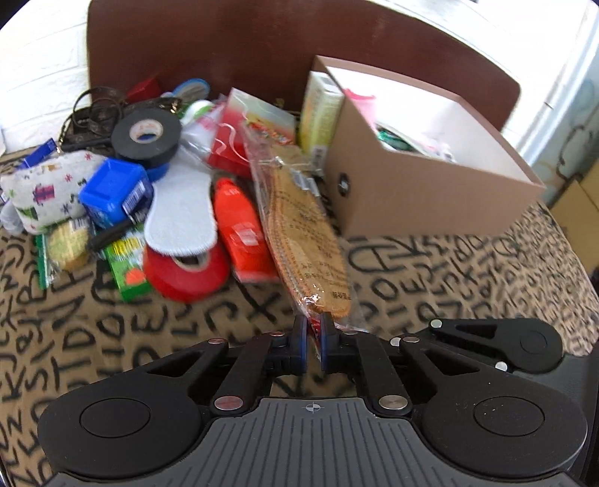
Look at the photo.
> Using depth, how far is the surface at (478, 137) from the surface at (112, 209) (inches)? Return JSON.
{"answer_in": 21.4}
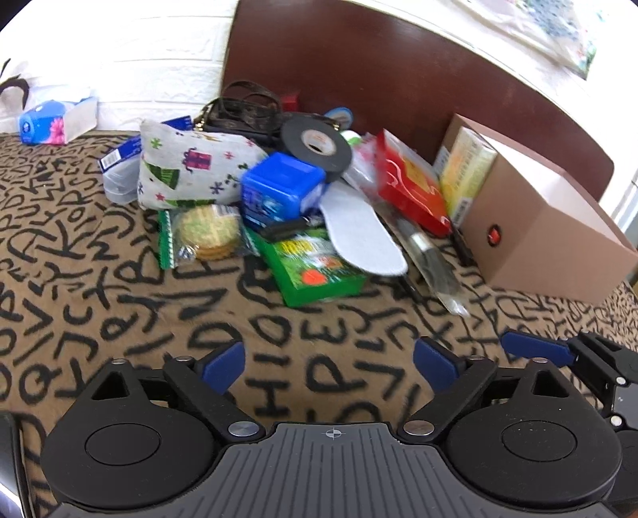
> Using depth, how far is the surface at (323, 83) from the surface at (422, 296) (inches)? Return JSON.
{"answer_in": 13.2}
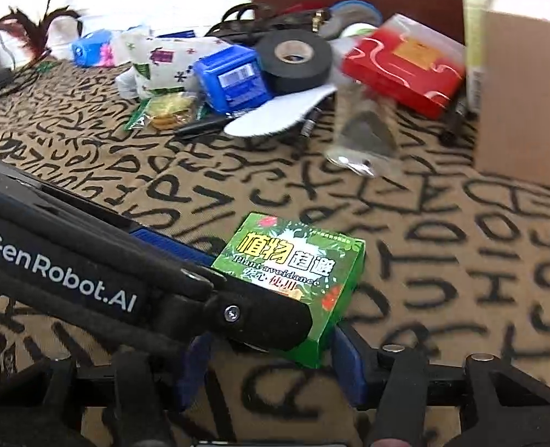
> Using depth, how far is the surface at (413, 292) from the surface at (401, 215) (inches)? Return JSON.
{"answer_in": 2.4}
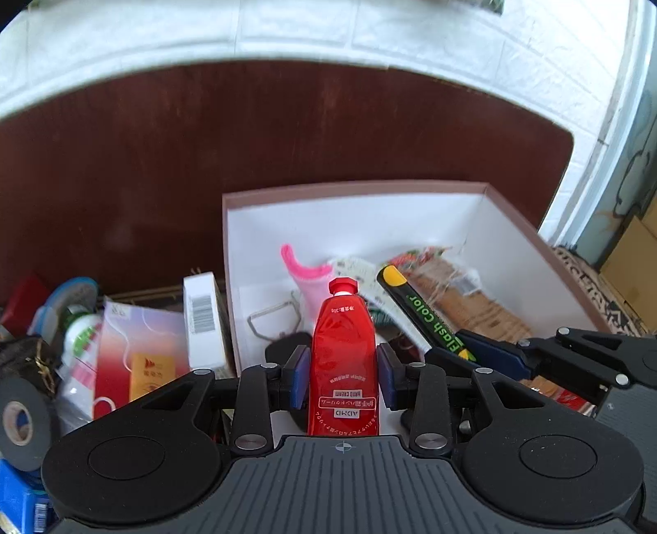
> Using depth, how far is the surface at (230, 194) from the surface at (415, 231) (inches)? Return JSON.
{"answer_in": 8.2}
